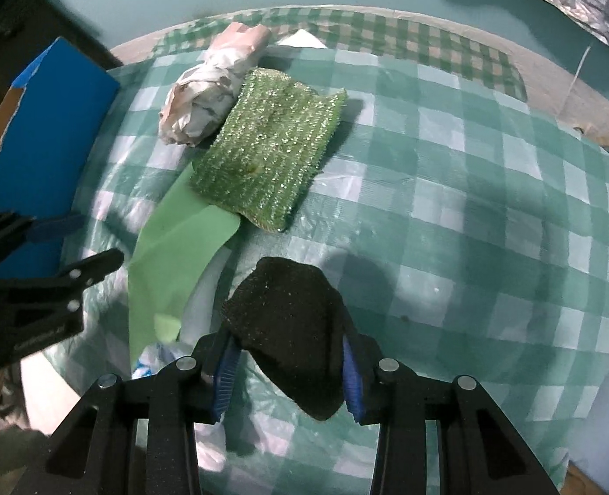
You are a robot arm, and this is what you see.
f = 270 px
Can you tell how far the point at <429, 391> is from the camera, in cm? Roughly 6.9cm.
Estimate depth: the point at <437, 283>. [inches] 5.9in, roughly.
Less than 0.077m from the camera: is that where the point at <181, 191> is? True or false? false
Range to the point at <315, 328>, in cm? Estimated at 10.0cm.
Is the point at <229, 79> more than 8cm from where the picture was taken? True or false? true
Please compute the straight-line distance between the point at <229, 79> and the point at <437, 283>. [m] 0.190m
